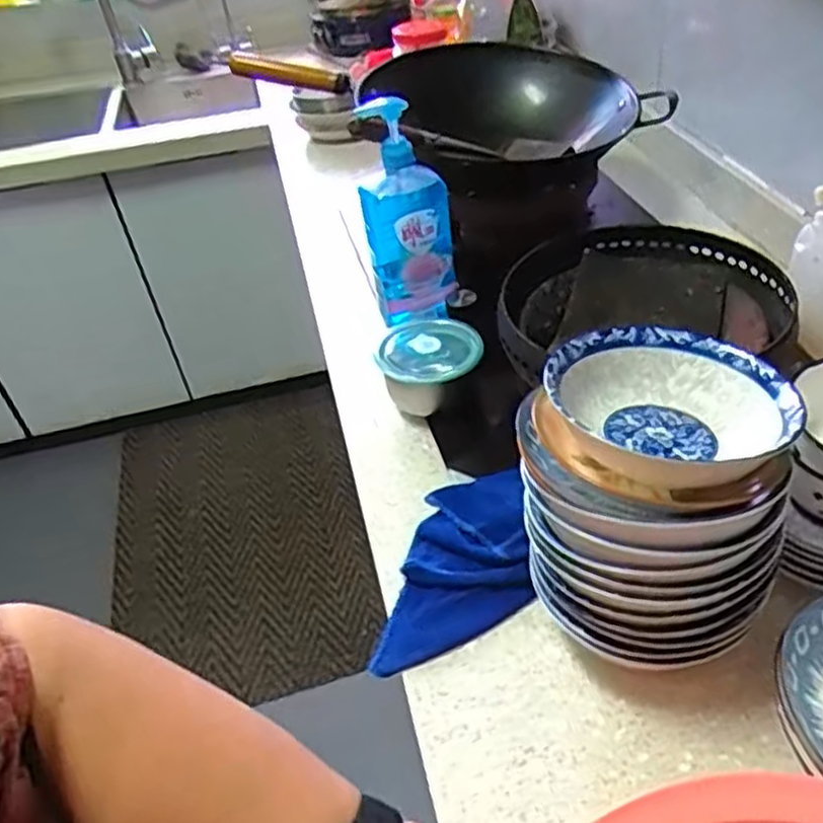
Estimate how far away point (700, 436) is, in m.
0.512
